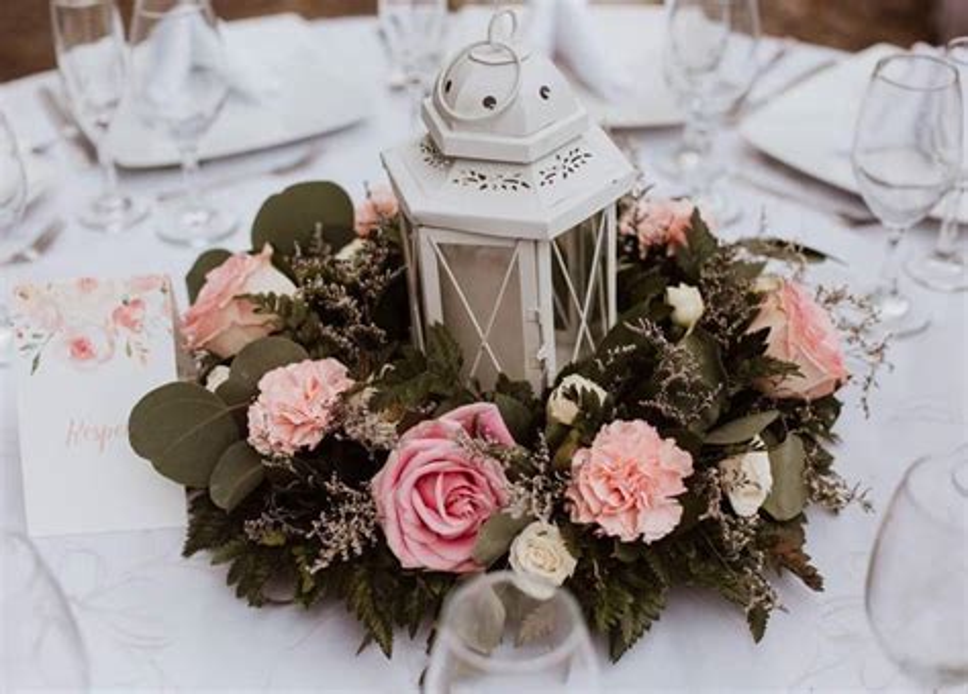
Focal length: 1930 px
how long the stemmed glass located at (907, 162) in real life 0.2 m
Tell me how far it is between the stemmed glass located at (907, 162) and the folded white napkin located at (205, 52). 0.5 m
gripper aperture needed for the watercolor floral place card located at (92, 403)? 0.1 m
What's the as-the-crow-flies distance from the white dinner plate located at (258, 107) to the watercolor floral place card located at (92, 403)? 0.4 m
